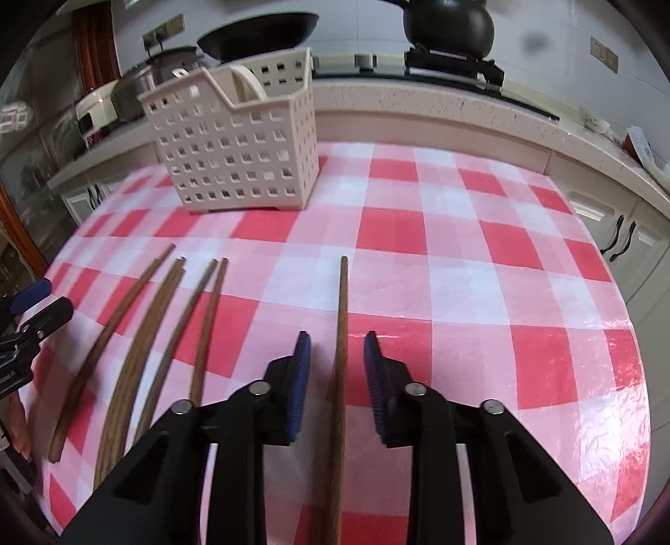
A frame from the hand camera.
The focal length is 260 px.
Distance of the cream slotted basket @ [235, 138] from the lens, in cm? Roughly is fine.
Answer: approx. 18 centimeters
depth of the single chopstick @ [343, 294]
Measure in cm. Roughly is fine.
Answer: approx. 17 centimeters
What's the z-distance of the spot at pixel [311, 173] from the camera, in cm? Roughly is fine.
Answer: approx. 24 centimeters
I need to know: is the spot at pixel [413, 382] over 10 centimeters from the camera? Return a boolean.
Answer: false
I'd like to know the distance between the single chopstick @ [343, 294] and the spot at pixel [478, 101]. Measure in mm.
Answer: approx. 303 millimeters
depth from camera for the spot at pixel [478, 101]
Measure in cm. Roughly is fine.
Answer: approx. 24 centimeters
